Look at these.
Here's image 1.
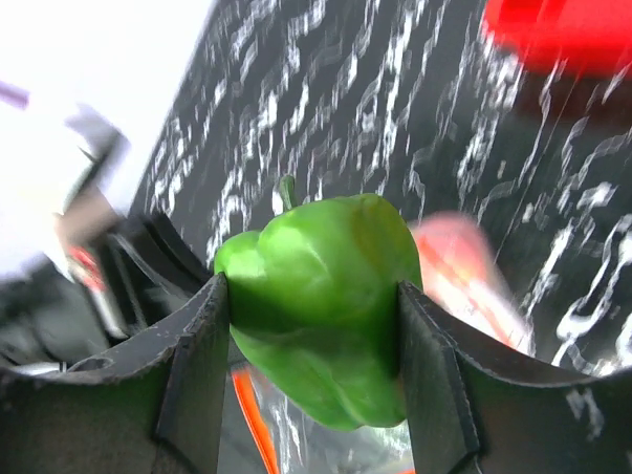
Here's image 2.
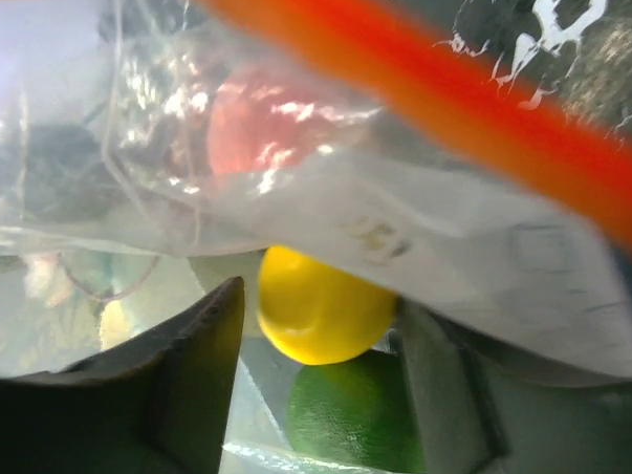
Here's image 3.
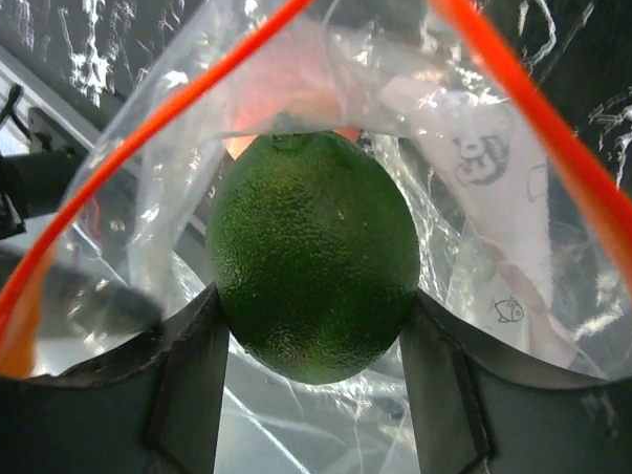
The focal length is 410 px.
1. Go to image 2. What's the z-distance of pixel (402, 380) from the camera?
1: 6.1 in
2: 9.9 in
1: 6.1 in
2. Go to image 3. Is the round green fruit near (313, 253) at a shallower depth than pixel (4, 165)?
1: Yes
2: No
1: Yes
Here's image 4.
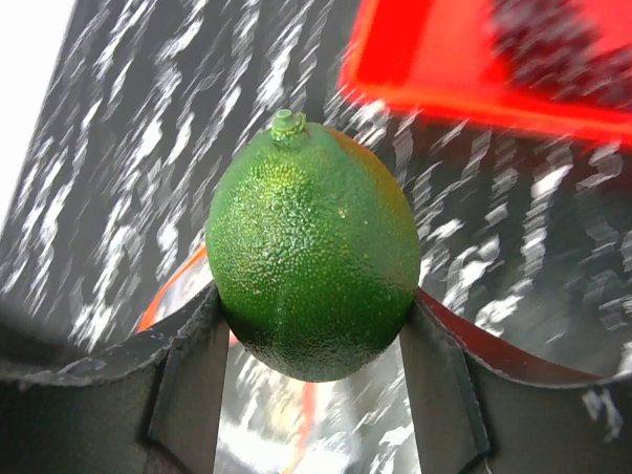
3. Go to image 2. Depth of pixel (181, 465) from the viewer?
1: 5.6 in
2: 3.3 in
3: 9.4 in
2: 3.3 in
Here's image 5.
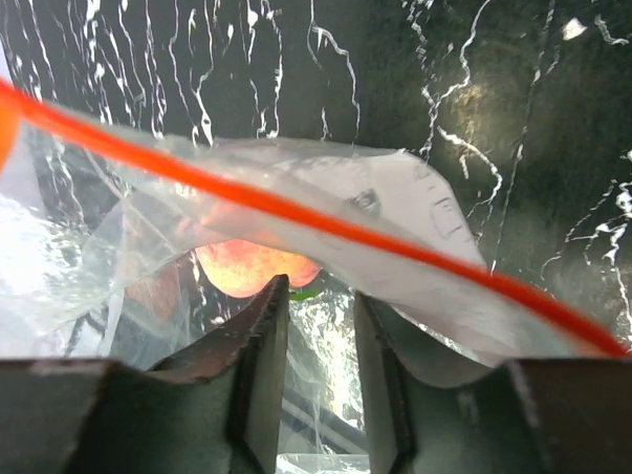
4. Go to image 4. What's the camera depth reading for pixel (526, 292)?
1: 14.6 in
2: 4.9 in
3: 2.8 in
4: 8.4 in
1: 14.6 in
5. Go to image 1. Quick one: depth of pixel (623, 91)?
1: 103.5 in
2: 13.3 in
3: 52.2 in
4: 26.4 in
2: 13.3 in
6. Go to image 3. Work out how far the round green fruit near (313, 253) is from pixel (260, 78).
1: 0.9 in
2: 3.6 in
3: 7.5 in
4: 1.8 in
3: 7.5 in
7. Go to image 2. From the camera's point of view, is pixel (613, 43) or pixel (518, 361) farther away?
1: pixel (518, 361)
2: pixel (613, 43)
2: pixel (613, 43)
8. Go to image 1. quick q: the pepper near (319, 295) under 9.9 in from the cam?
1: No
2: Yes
2: Yes
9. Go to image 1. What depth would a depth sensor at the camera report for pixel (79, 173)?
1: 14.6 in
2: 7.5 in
2: 7.5 in
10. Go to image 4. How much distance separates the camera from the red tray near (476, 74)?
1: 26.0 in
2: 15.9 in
2: 15.9 in
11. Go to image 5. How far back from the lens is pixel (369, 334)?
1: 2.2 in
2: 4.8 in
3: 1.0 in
2: 4.8 in
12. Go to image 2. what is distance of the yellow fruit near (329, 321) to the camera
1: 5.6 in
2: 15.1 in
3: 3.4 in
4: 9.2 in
1: 5.6 in
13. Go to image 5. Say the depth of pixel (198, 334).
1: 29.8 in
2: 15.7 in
2: 15.7 in
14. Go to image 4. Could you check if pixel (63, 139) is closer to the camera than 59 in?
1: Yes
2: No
1: Yes
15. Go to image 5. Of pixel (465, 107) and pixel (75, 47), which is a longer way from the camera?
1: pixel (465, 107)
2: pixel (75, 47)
2: pixel (75, 47)
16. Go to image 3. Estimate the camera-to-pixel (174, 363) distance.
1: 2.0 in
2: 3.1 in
2: 3.1 in
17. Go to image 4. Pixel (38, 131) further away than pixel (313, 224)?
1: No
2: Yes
2: Yes
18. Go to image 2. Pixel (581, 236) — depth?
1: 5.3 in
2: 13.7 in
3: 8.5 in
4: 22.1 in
1: 5.3 in
